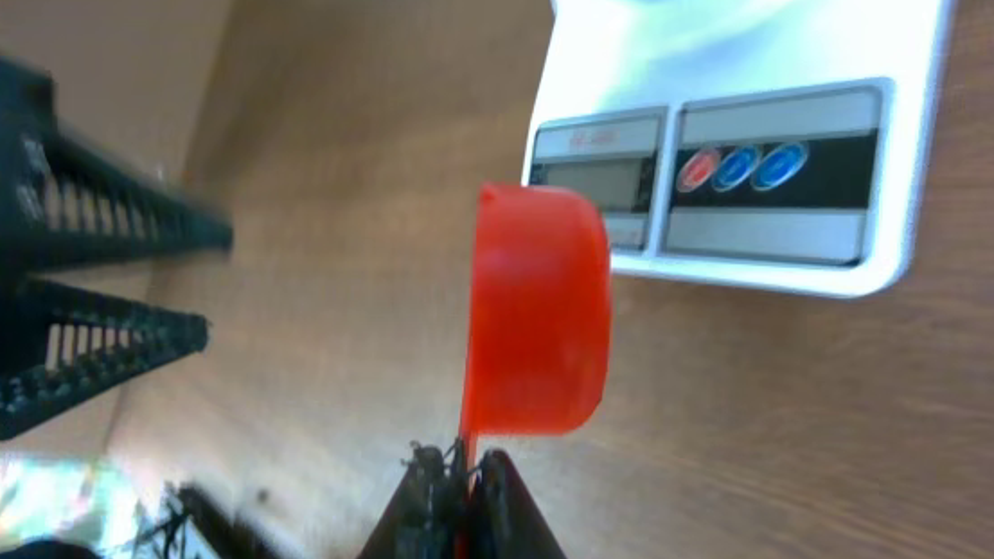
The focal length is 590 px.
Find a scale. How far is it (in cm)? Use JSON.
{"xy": [734, 112], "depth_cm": 20.3}
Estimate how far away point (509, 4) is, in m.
0.356
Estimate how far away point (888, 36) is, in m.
0.170
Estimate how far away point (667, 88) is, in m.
0.224
